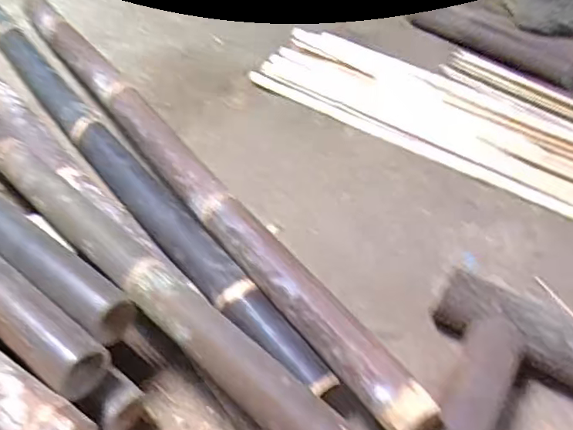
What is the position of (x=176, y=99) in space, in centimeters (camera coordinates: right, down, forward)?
(-24.7, -25.8, 121.2)

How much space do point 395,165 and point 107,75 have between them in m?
0.604

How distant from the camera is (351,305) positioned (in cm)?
84.7

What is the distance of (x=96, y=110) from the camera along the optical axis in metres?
1.115

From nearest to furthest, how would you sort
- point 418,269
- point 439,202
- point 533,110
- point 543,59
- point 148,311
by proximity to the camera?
point 148,311 → point 418,269 → point 439,202 → point 533,110 → point 543,59

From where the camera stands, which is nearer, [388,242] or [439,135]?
[388,242]

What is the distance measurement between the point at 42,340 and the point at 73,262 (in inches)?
5.80

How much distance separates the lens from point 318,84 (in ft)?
4.170

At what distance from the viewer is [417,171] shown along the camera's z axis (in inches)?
41.38

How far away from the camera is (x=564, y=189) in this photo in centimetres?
104.0

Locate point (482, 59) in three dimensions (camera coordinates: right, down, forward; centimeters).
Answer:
(45.0, -36.3, 137.2)

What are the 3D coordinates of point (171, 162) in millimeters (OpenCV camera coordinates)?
(-197, -90, 918)

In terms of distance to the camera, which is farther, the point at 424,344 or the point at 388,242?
the point at 388,242

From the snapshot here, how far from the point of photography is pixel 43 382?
1.944 feet

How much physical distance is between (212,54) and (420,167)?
0.617 metres

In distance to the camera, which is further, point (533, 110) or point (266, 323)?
point (533, 110)

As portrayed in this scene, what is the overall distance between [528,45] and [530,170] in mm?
454

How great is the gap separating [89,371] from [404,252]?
1.716 ft

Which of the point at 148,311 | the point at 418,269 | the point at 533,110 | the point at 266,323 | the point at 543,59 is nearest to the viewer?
the point at 148,311

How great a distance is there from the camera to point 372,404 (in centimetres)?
64.1

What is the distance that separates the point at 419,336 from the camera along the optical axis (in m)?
0.818

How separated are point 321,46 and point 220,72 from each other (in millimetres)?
250

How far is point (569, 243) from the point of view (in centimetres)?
94.8
